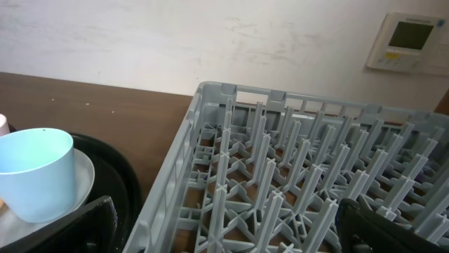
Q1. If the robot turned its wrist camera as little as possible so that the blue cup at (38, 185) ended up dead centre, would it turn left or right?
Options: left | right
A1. left

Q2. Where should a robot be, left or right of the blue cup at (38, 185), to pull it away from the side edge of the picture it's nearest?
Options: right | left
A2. right

